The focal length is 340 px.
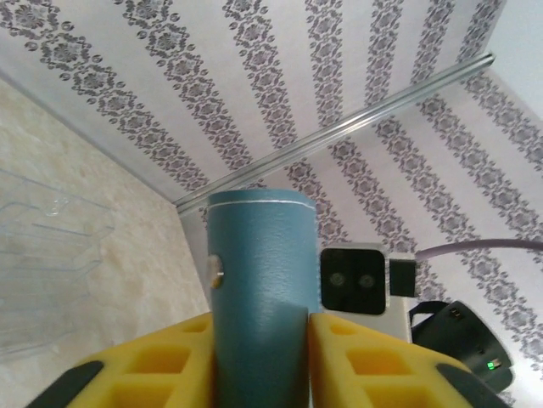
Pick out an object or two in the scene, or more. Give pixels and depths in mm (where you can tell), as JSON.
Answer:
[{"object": "card holder", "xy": [259, 272], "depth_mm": 74}, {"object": "clear plastic tray", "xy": [42, 255]}]

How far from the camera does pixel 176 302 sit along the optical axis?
2.007ft

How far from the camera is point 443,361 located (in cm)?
6.5

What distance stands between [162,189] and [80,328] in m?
0.538

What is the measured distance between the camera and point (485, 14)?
0.769 metres

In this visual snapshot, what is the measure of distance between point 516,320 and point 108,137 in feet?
3.001

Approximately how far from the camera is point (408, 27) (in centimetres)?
70.9

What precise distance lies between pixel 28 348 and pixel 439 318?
34.6 cm

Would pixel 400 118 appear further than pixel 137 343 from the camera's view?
Yes

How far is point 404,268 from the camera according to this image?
198mm

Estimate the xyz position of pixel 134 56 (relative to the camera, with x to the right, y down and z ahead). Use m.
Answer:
(-0.205, -0.234, 0.517)

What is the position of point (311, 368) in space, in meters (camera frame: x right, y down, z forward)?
(0.012, 0.041, 0.085)

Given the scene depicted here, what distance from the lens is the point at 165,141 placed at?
2.335 feet

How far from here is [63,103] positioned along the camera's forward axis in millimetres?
533

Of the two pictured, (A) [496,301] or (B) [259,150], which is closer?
(A) [496,301]

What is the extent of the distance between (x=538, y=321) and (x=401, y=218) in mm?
341

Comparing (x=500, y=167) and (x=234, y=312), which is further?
(x=500, y=167)

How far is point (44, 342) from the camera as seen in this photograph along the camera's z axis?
0.999 ft
